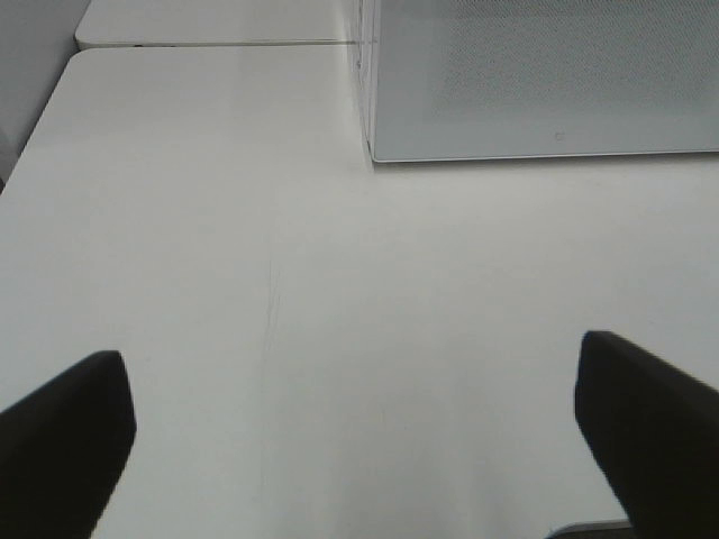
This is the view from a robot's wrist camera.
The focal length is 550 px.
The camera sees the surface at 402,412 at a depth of 36.7cm.
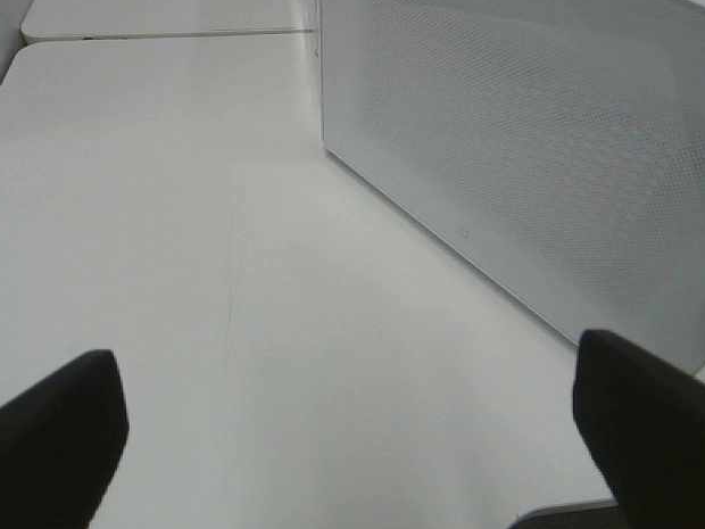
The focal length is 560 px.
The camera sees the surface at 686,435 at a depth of 8.8cm.
